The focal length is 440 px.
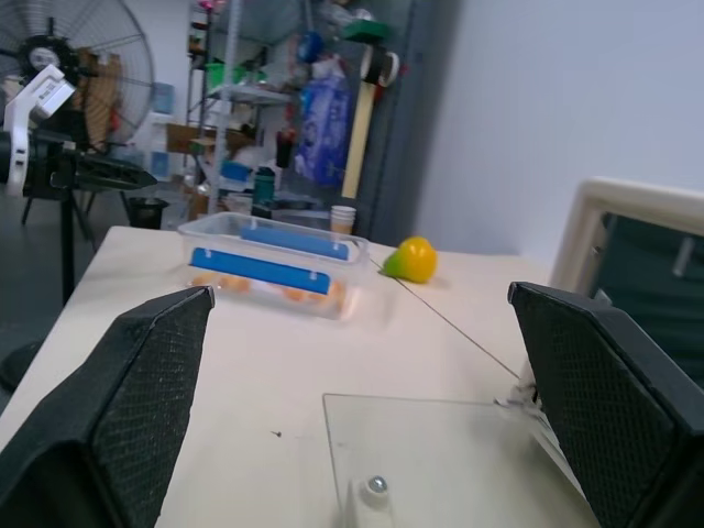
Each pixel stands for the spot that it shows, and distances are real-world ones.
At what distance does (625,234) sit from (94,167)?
43.6cm

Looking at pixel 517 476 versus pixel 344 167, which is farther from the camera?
pixel 344 167

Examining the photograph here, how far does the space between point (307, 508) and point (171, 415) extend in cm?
17.7

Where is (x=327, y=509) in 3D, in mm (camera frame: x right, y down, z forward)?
(-10, 127, 222)

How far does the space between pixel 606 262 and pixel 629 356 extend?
230 mm

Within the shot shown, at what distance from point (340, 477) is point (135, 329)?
0.685 ft

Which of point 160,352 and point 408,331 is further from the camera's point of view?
point 408,331

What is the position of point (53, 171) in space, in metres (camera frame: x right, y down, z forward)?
(-0.257, -0.080, 0.378)

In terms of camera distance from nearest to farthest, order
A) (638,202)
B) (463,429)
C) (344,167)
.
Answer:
(638,202) < (463,429) < (344,167)

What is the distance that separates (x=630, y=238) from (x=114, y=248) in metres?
0.55

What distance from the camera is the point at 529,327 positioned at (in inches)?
3.72

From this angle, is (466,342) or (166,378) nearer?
(166,378)

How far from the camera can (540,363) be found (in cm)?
8.9

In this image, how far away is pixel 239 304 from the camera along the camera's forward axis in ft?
1.53

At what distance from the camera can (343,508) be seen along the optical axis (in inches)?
8.81

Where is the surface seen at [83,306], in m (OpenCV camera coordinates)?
(-0.233, 0.039, 0.382)

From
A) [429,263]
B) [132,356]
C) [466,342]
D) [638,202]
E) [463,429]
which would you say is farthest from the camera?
[429,263]

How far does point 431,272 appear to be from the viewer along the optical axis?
2.112 feet

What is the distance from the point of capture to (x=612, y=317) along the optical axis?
2.86 inches

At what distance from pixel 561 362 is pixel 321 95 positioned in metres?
1.36

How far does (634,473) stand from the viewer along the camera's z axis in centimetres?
6.2

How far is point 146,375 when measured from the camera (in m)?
0.07

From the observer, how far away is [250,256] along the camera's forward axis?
0.44 meters
